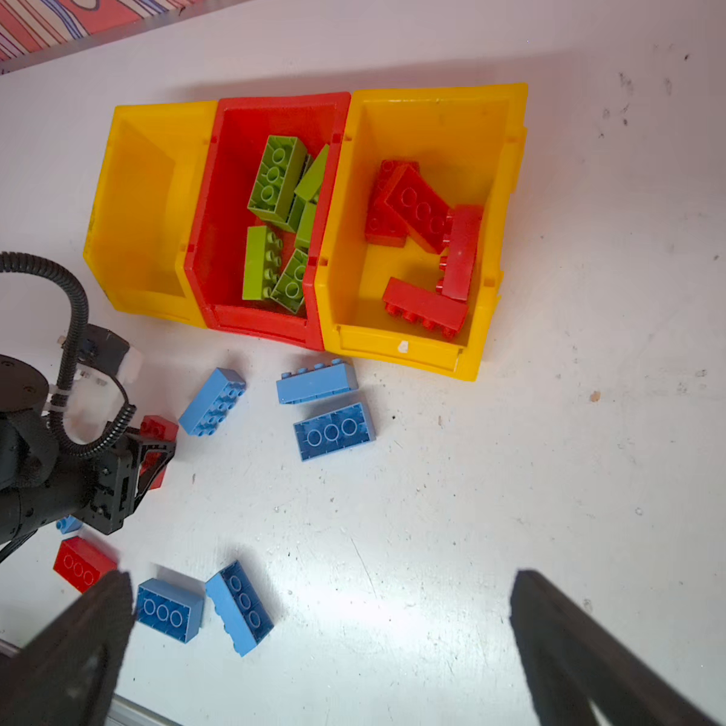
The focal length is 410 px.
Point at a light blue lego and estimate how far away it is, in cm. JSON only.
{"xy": [329, 379], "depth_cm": 33.6}
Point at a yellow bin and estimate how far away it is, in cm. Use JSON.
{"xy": [458, 129], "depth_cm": 29.8}
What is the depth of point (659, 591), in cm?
27.1
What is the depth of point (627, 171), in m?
0.30
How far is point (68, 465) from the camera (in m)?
0.31
